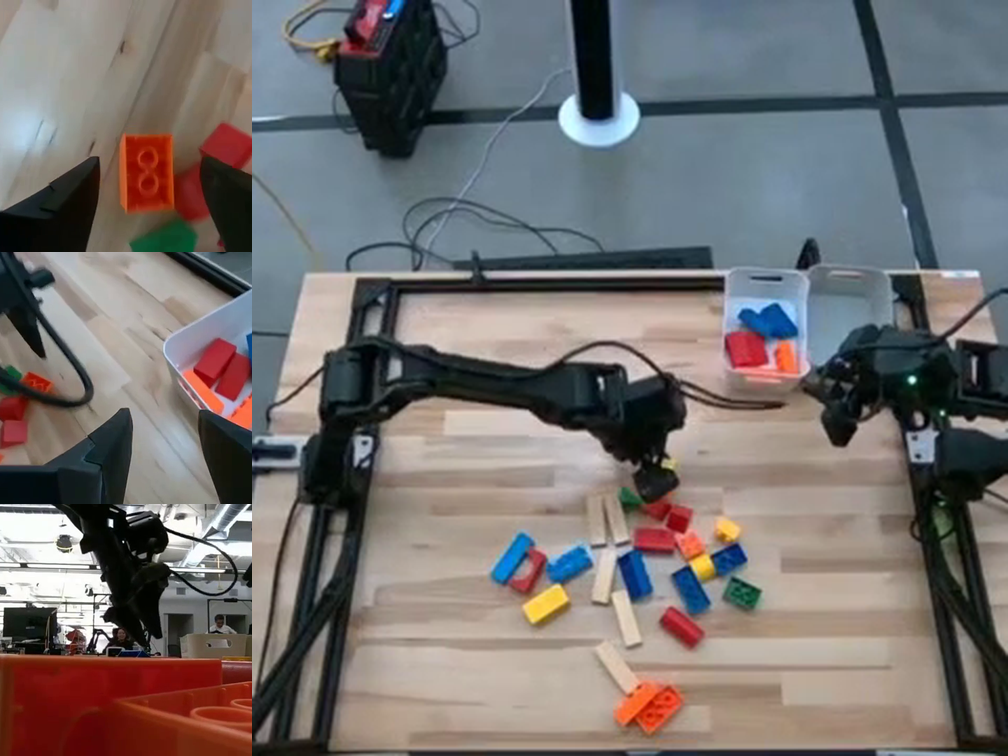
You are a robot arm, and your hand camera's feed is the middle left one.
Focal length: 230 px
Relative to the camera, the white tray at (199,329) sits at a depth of 28 cm.
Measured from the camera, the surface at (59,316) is 44 cm away.
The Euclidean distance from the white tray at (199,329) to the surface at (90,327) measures 20 cm.
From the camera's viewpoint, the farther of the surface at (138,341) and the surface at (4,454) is the surface at (138,341).
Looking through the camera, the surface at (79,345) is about 39 cm away.
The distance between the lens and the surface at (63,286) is 48 cm.
